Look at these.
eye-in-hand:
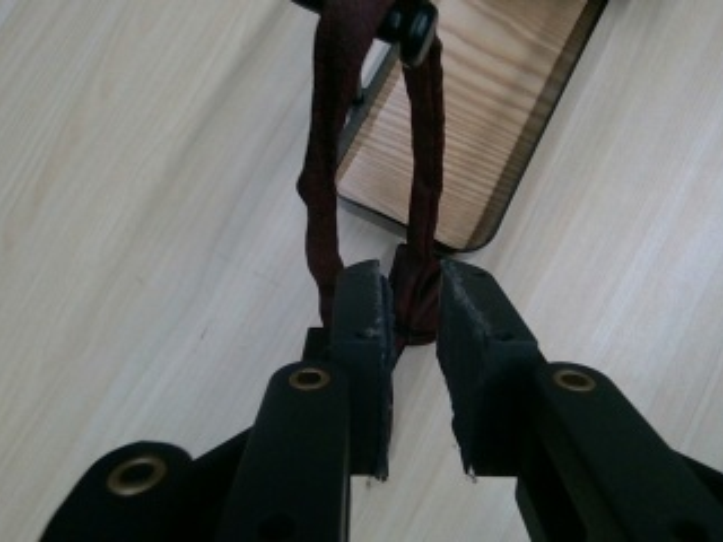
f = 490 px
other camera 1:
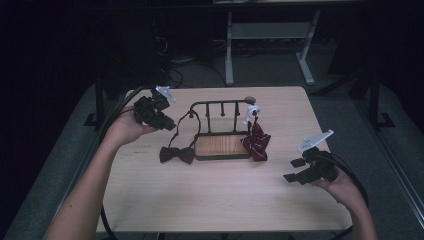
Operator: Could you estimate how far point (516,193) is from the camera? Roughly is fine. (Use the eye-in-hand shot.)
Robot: Roughly 285 millimetres from the viewpoint.
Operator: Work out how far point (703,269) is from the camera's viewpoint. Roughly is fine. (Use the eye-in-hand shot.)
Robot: 269 millimetres, roughly.
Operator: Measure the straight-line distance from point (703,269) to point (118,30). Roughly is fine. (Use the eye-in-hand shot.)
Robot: About 391 millimetres, straight-line.
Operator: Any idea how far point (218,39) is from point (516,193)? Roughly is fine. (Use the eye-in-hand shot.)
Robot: Somewhere around 214 millimetres.
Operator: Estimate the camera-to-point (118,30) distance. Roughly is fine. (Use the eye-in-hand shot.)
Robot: It's 326 millimetres away.
